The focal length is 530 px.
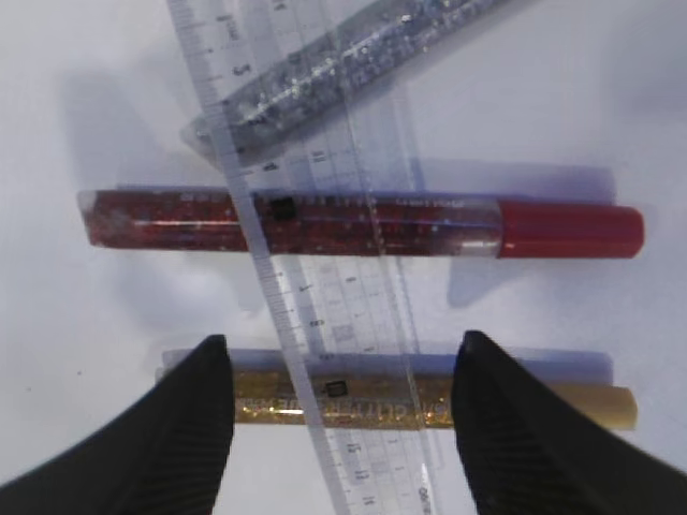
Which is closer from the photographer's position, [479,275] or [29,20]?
[29,20]

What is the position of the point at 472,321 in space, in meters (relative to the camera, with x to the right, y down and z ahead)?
(0.035, 0.023, 0.146)

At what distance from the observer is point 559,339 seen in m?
0.15

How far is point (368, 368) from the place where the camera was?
144 mm

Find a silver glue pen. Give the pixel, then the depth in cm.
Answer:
(353, 60), 10.9 cm

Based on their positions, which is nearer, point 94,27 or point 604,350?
point 94,27

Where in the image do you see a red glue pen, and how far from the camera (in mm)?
(353, 223), 123 mm

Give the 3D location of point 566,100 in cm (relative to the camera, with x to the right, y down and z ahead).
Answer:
(5.1, -3.2, 12.3)

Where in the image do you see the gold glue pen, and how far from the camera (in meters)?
[428,403], 0.144 meters

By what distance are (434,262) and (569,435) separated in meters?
0.07

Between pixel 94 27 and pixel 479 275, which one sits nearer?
pixel 94 27

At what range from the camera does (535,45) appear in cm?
11.9

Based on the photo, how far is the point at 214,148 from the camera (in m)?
0.12

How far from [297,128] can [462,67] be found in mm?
40

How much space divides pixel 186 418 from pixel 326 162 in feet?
0.21

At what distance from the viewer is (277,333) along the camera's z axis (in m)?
0.14

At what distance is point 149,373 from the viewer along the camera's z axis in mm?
153

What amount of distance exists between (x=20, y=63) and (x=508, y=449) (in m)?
0.13

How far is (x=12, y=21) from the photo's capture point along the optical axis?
0.12 metres

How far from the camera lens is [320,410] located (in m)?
0.14

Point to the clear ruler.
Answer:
(322,311)
